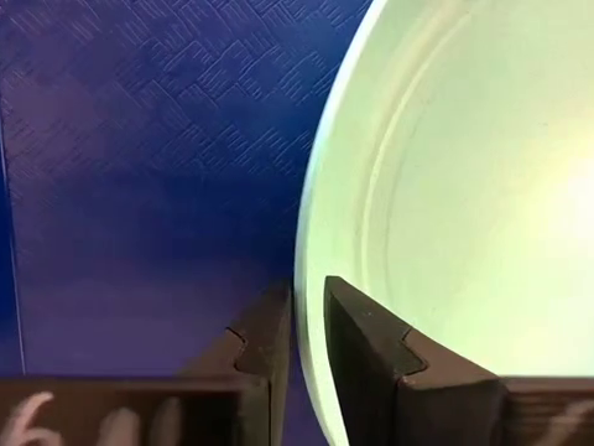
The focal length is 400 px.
(1) Looking at this photo's reflection in a mirror, which side of the picture is the dark blue tray at x=95, y=124 on, right or left?
Solution: right
(2) Because of the mint-green plate at x=484, y=209, which side of the frame is the risky lane, right or left?
Solution: right
(3) Which half of the frame is the worse place to drop a tool that must not touch the part of the mint-green plate at x=484, y=209, right or left?
Solution: right
